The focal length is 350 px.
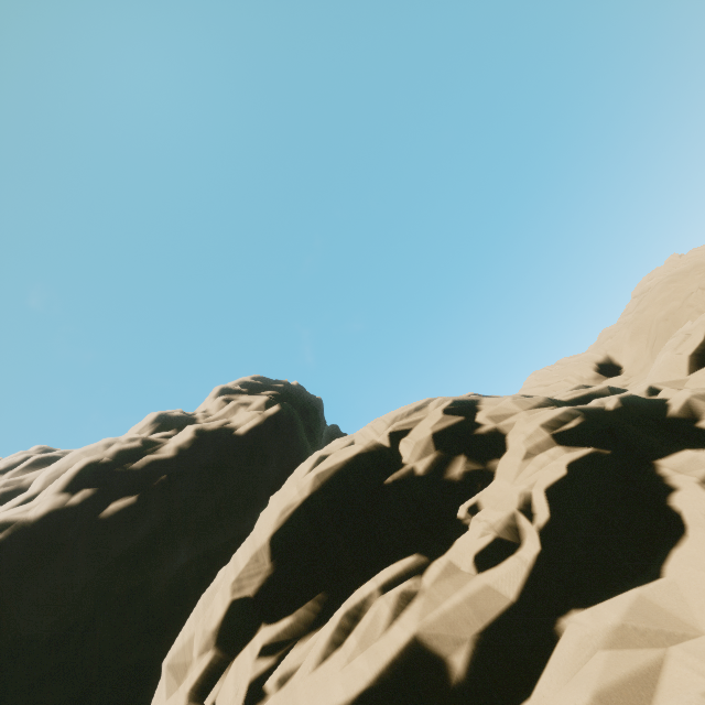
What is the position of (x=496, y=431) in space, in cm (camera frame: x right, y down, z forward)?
(564, 309, 1382)

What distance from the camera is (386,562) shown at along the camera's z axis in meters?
10.5

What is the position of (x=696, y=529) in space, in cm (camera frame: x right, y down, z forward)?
(842, 432, 862)

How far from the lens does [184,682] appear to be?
10047 mm

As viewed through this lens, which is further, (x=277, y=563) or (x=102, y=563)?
(x=102, y=563)

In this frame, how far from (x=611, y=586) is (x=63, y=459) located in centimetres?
3586

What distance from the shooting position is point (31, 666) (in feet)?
58.4

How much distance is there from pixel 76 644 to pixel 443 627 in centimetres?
2225

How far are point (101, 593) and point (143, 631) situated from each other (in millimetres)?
3386

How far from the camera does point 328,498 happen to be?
1240cm

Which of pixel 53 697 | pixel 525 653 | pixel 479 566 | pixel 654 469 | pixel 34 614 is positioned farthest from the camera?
pixel 34 614

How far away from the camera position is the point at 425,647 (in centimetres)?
790

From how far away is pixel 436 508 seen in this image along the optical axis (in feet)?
39.7

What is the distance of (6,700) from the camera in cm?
1675

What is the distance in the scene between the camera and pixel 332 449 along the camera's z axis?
15.5 metres

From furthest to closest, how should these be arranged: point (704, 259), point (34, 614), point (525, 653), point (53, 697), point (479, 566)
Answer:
point (704, 259) > point (34, 614) > point (53, 697) > point (479, 566) > point (525, 653)

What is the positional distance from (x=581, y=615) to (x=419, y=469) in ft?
19.6

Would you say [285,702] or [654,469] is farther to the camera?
[654,469]

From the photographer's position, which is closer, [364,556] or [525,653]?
[525,653]

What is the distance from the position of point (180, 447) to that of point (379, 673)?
25992 mm

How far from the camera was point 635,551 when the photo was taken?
9172mm

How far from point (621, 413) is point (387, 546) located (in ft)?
30.6

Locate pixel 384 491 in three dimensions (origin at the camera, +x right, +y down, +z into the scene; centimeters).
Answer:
(115, 491, 1242)
